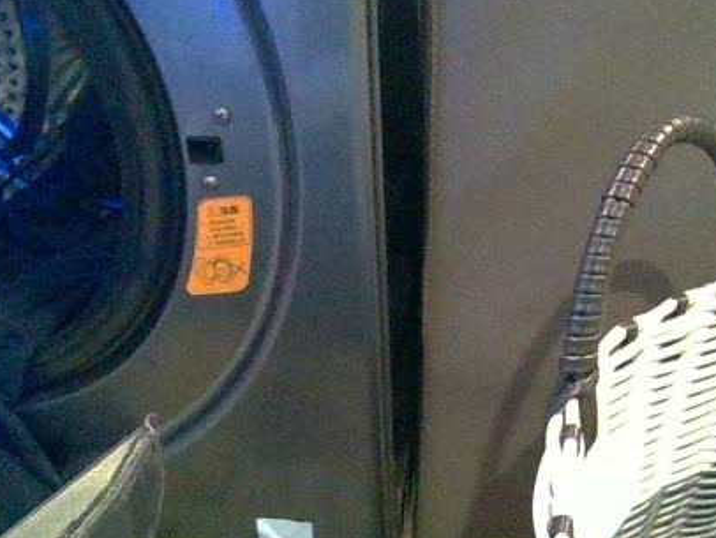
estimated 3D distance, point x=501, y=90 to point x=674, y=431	18.8 cm
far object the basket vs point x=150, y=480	the basket
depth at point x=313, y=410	44.4 cm
